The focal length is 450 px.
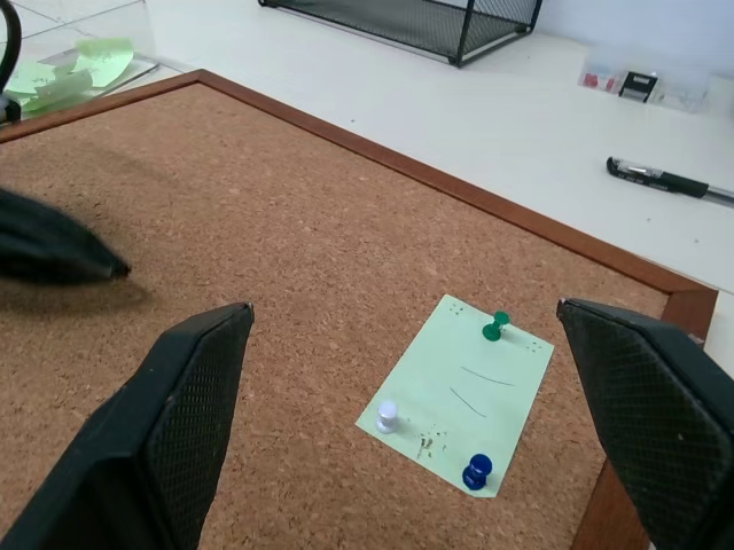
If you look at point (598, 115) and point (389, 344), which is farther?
point (598, 115)

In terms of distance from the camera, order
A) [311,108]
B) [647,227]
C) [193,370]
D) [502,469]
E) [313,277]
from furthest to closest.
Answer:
[311,108] → [647,227] → [313,277] → [502,469] → [193,370]

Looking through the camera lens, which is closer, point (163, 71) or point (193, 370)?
point (193, 370)

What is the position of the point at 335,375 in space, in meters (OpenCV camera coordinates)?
(-0.010, 0.038, 0.170)

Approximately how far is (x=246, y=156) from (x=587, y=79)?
368 millimetres

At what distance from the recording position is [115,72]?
375mm

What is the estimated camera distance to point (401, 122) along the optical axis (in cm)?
35.9

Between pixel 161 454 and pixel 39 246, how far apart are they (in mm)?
149

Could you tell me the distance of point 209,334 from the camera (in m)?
0.079

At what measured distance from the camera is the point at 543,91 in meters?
0.433

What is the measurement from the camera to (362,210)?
0.813ft

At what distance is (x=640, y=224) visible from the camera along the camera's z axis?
280 mm

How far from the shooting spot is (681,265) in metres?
0.252

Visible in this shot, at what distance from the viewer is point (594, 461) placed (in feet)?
0.500

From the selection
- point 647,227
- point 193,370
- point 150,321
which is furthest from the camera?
point 647,227

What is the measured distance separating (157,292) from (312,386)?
82mm

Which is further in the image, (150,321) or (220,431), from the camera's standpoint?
(150,321)

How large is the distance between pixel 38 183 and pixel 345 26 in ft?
1.336

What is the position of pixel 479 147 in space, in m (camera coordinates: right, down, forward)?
(0.089, -0.096, 0.337)

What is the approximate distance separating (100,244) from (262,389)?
8.6 centimetres

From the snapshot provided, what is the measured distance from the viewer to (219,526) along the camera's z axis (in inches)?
5.11

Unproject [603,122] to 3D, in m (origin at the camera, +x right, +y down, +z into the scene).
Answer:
(0.212, -0.135, 0.392)

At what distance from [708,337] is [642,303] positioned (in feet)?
0.121
